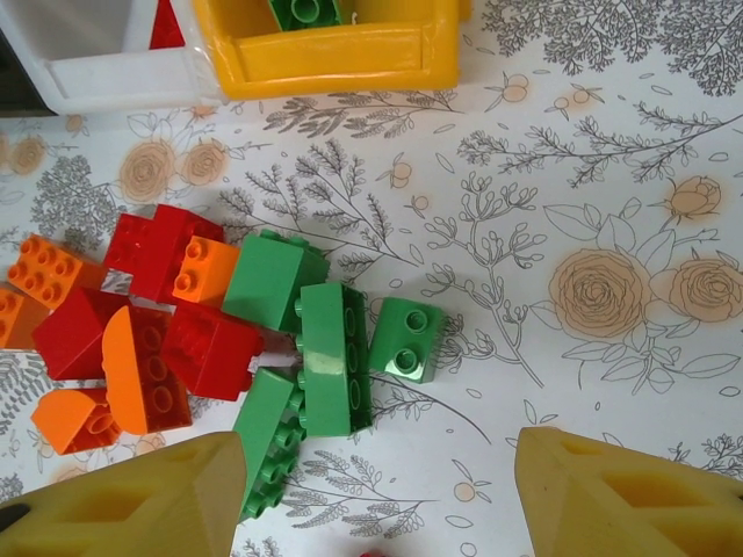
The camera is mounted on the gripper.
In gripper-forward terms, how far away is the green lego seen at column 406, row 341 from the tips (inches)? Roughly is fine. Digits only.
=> 3
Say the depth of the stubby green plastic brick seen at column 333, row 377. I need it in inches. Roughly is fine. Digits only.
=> 7
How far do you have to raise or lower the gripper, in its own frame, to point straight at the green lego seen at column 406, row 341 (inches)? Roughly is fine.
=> down by 1
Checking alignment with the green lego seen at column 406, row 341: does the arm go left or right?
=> right
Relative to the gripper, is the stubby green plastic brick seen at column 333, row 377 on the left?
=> yes
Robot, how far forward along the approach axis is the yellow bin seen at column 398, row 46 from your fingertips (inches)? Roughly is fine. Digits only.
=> 6
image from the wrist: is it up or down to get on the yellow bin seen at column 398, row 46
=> up
